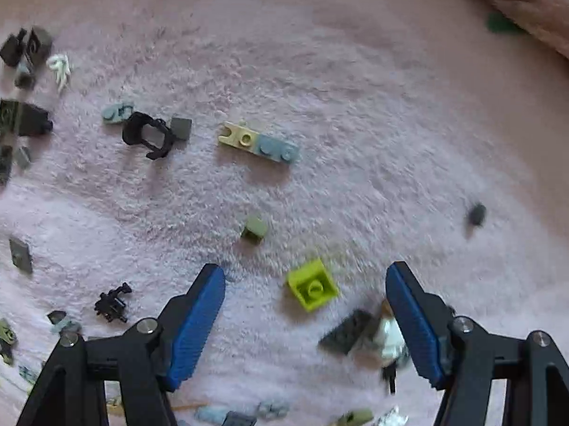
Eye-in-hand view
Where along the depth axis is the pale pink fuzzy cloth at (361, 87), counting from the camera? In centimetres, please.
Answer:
I'd say 10.8 centimetres.
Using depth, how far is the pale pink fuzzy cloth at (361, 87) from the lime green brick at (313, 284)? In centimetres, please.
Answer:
About 8.1 centimetres, straight-line.
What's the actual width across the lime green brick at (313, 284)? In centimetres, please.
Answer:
Something like 1.8 centimetres.
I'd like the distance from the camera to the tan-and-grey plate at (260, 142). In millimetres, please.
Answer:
103 millimetres from the camera.
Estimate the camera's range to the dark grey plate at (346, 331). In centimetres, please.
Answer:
About 12.3 centimetres from the camera.
